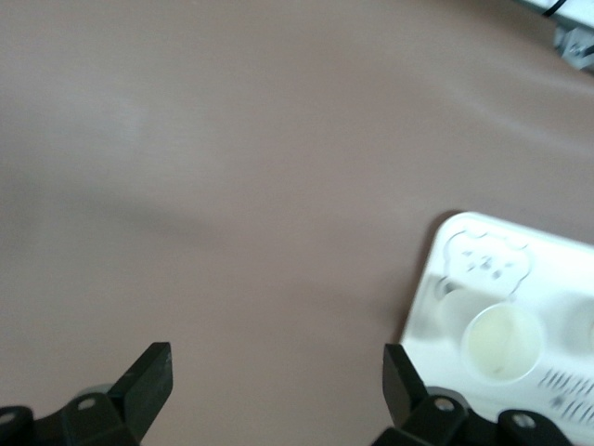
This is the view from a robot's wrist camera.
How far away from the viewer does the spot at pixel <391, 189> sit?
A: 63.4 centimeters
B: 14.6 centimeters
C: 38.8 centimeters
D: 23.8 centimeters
C
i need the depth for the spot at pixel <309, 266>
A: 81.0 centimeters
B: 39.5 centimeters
B
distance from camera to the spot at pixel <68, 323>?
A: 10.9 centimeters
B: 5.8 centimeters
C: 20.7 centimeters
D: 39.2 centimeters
D
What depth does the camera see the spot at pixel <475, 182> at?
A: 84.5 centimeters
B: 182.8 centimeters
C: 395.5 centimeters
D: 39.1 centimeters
D
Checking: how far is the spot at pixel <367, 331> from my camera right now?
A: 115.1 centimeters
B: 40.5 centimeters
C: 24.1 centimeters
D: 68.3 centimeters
B
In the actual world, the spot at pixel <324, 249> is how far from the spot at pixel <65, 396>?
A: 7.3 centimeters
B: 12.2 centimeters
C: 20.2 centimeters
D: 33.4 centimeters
D
